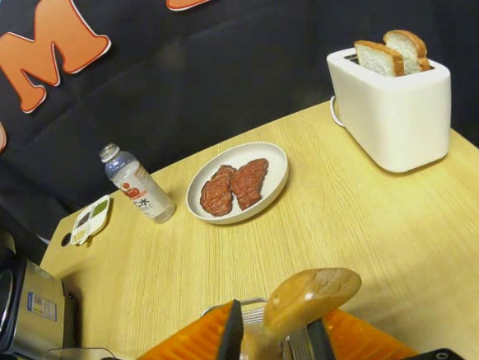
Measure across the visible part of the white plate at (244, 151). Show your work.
True span ≈ 19.6 cm
Edge pixels: (190, 210), (286, 156)
Apparent span = √((286 - 190)² + (210 - 156)²) = 110 px
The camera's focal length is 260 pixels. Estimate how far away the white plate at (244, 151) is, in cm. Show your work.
Depth = focal length · true span / apparent span = 260 · 19.6 / 110 = 46.3 cm
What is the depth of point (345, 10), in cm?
43.4
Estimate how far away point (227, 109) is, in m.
0.59
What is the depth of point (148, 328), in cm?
30.0
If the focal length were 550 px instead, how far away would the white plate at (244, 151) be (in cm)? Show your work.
Depth = focal length · true span / apparent span = 550 · 19.6 / 110 = 98.0 cm
